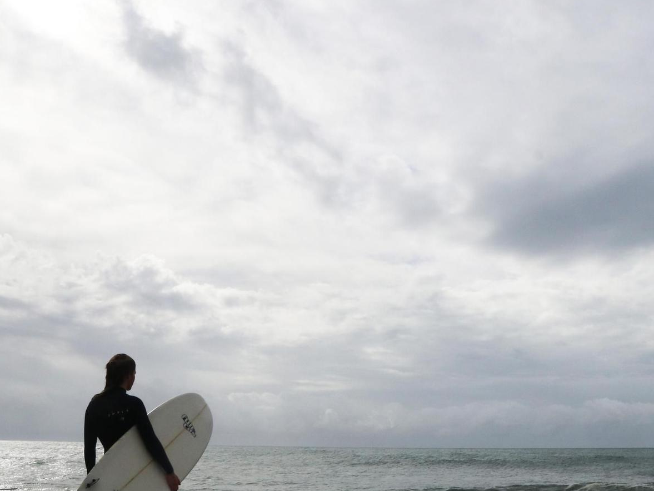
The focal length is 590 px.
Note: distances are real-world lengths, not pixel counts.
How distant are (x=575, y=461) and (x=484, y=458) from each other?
992 centimetres

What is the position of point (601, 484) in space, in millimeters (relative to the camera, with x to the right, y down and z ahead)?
(8050, 7060, 15991)

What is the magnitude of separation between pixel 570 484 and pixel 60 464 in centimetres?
4158

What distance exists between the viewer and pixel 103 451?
14.9 ft

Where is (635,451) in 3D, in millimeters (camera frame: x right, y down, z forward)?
(35495, 23899, 62396)

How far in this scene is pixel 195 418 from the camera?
539 cm

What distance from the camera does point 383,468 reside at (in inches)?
1289

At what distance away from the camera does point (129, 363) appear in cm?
428

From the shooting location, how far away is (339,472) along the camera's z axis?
28373mm

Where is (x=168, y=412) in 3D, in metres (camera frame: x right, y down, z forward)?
(-1.33, 1.45, 5.27)

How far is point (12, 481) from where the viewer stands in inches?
1107

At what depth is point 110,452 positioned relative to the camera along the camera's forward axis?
14.1ft

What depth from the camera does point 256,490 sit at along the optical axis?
63.7ft

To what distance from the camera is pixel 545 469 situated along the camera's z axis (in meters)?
30.4

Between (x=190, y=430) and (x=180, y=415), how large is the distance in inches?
6.1

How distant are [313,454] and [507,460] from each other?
22.1 m
